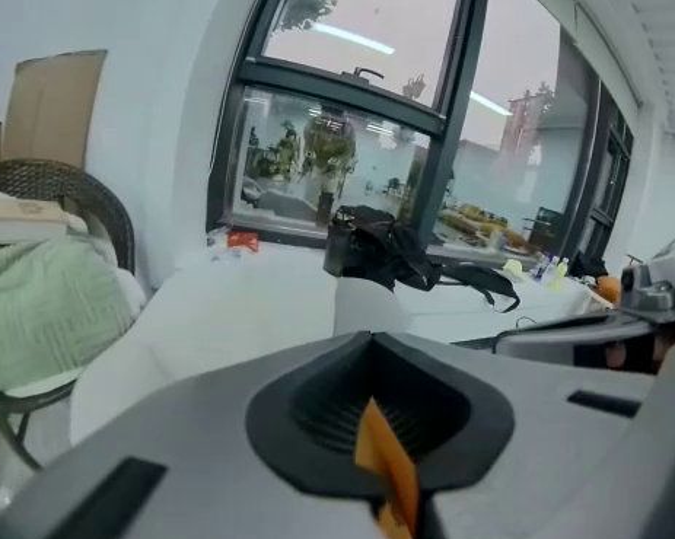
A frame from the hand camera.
How far away does the spot at (247, 324) sit from the point where this was shot? [m] 0.461 meters
Tell me whether the spot at (373, 38) is closer to the camera than the spot at (470, 255). Yes
0.4 meters — is the spot at (212, 216) closer than that to the camera? No
